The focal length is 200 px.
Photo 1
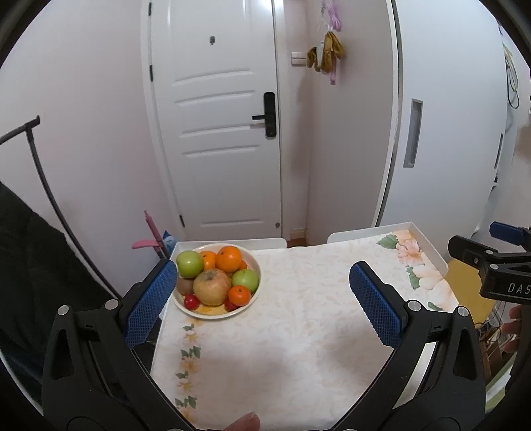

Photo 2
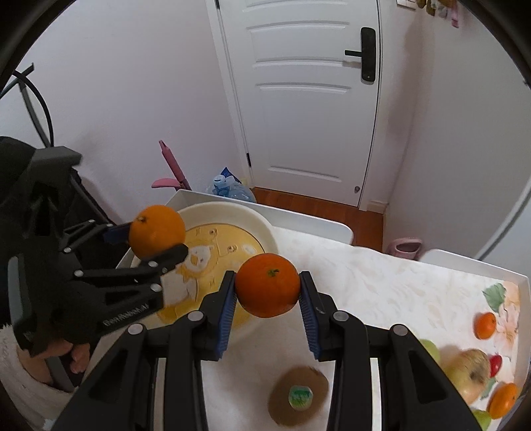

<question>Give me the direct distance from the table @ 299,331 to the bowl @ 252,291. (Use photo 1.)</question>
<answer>115 mm</answer>
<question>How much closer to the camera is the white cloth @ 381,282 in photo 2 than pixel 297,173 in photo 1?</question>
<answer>1113 mm</answer>
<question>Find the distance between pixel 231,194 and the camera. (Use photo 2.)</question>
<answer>868 mm</answer>
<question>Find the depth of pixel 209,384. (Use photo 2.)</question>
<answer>158 mm</answer>
